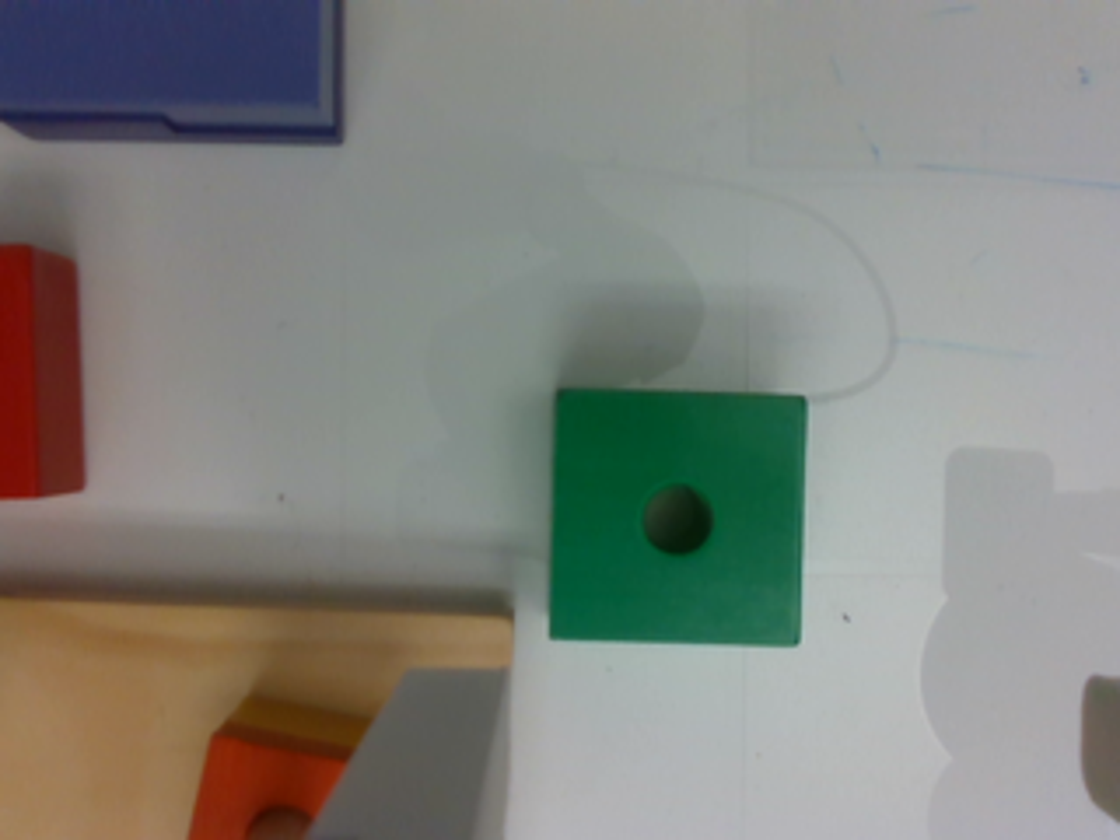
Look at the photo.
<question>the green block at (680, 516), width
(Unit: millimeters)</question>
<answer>Around 58 mm, I'd say.</answer>
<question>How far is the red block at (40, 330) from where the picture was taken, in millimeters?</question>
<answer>Close to 256 mm.</answer>
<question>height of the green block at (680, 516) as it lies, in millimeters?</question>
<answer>I'd say 32 mm.</answer>
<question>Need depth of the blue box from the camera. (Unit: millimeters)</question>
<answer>I'd say 252 mm.</answer>
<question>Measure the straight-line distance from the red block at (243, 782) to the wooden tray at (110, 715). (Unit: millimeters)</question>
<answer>Close to 52 mm.</answer>
